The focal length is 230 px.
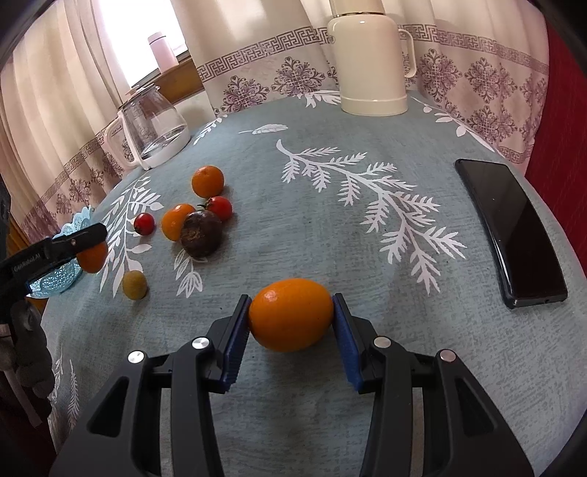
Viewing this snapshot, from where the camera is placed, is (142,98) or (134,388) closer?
(134,388)

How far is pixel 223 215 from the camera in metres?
0.21

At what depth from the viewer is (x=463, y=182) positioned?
0.17m

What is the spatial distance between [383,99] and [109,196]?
24.56 inches

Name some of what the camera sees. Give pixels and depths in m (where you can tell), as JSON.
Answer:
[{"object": "black phone", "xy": [514, 231]}, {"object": "oval orange", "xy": [292, 314], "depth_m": 0.099}, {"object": "basket", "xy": [61, 281]}]

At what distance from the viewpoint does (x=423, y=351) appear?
3.87 inches

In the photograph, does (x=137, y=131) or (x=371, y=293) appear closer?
(x=371, y=293)

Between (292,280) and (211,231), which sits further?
(211,231)

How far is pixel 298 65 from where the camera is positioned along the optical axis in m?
0.45

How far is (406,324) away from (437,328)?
20 mm

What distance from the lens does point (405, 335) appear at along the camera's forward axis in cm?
10.8

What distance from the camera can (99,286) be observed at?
21.4 cm

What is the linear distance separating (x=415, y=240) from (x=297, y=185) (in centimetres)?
12.8

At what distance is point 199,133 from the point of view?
0.49m

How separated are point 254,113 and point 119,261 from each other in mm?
409

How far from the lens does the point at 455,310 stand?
106 mm

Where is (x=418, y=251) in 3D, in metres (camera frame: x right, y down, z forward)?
(0.089, 0.007, 0.141)

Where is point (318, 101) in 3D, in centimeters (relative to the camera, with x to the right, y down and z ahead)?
(5.8, -29.7, 41.3)
